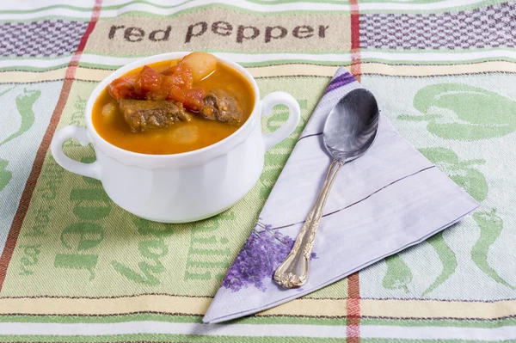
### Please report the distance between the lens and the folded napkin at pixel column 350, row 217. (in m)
The folded napkin at pixel column 350, row 217 sits about 0.546 m away.

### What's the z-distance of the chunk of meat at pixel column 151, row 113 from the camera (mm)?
529 mm.

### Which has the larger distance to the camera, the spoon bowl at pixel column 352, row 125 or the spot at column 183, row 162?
Probably the spoon bowl at pixel column 352, row 125.

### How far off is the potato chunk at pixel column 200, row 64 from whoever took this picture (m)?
I'd say 0.568 m.

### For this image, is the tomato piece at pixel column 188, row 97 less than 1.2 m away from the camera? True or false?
true

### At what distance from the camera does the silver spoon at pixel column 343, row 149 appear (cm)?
58.8 cm or so.

